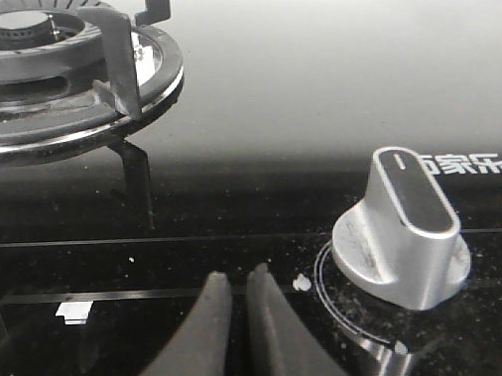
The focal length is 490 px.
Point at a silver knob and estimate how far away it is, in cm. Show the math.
Position in the image: (399, 246)
Opposite edges: (376, 295), (437, 184)
Span in the image = √((437 − 376)² + (295 − 184)²) = 127 px
True span ≈ 3.8 cm
Depth = focal length × true span / span in the image = 490 × 3.8 / 127 = 14.7 cm
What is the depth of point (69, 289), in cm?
16.7
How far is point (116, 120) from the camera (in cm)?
26.1
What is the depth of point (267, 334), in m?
0.075
